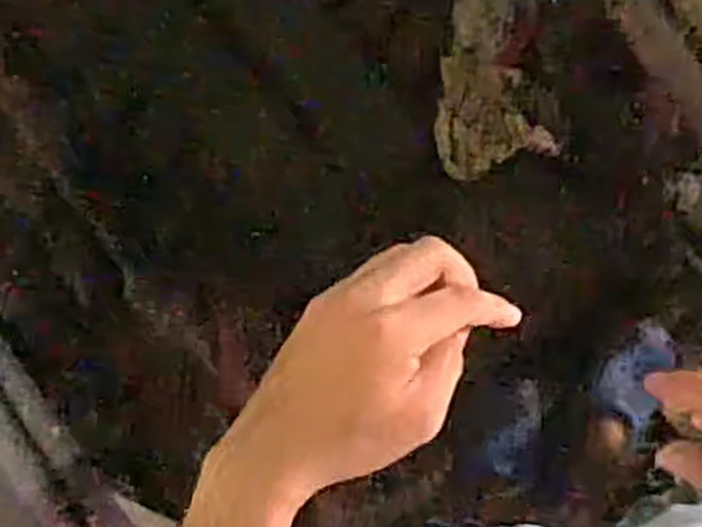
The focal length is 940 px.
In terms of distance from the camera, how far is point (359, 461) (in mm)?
451

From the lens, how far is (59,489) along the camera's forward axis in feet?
2.277

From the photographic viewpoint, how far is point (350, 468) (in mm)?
451

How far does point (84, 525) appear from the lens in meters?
0.693
